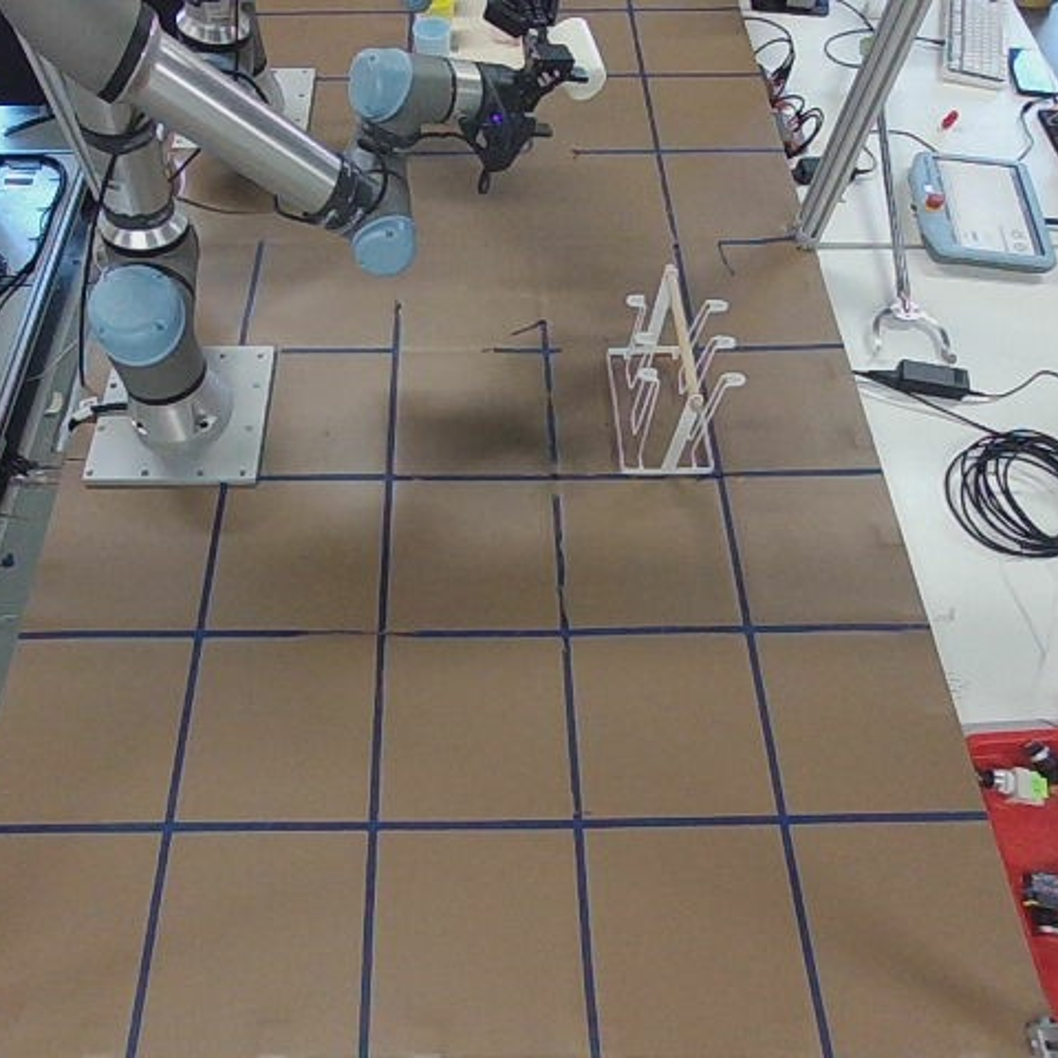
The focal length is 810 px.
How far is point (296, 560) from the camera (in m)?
1.116
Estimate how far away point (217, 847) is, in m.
0.936
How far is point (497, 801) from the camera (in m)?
0.957
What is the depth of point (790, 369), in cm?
126.8
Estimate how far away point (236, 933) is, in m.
0.891
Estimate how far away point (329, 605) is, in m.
1.084
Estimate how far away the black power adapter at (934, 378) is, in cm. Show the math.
Edge pixels: (899, 372), (968, 384)
Physical size ≈ 11.2 cm
Size in the image = √((968 − 899)² + (384 − 372)²) = 70 px
Distance = focal length × physical size ÷ size in the image = 810 × 11.2 ÷ 70 = 129.6 cm
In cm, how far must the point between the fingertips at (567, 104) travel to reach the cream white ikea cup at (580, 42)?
9.2
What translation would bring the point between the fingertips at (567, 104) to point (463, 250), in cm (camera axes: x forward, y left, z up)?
28.9, 14.3, -10.5
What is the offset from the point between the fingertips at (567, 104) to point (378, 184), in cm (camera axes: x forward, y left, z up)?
-18.5, 24.0, -18.5
